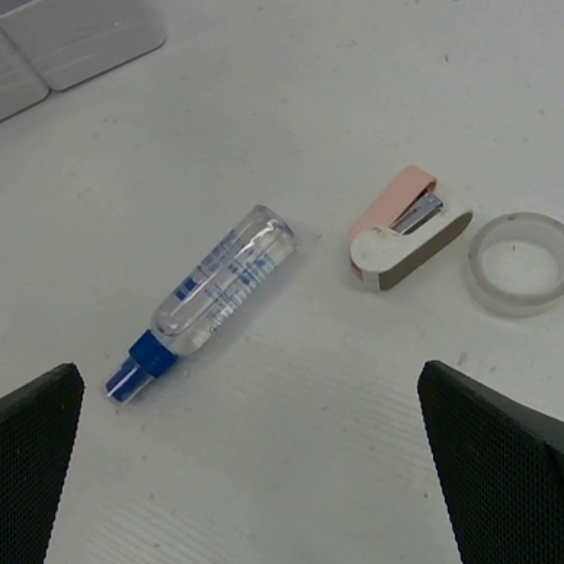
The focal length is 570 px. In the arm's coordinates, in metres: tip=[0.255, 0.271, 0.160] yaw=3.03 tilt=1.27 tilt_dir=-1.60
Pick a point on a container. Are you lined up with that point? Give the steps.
Container: pixel (259, 244)
Spot straight below the gripper: (329, 442)
Gap right in the picture: about -0.031 m
Gap up in the picture: about 0.102 m
Picture right, in the arm's axes = (cos(yaw), sin(yaw)) = (cos(3.03), sin(3.03)) = (-0.994, 0.111)
Picture up, in the arm's axes = (-sin(yaw), cos(yaw)) = (-0.111, -0.994)
Move = gap right * picture right + gap up * picture up = -0.031 * (-0.994, 0.111) + 0.102 * (-0.111, -0.994) = (0.019, -0.105) m
Target = tip + move = (0.255, 0.271) + (0.019, -0.105) = (0.274, 0.166) m
Distance to move = sqrt(0.019^2 + (-0.105)^2) = 0.107 m
Lined up (within 0.02 m)? 0.107 >= 0.02, so no
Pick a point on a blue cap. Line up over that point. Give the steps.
Blue cap: pixel (148, 361)
Spot straight below the gripper: (329, 442)
Gap right in the picture: about -0.089 m
Gap up in the picture: about 0.041 m
Picture right, in the arm's axes = (cos(yaw), sin(yaw)) = (cos(3.03), sin(3.03)) = (-0.994, 0.111)
Picture up, in the arm's axes = (-sin(yaw), cos(yaw)) = (-0.111, -0.994)
Move = gap right * picture right + gap up * picture up = -0.089 * (-0.994, 0.111) + 0.041 * (-0.111, -0.994) = (0.084, -0.051) m
Target = tip + move = (0.255, 0.271) + (0.084, -0.051) = (0.339, 0.220) m
Distance to move = sqrt(0.084^2 + (-0.051)^2) = 0.098 m
Already lined up (within 0.02 m)? 0.098 >= 0.02, so no
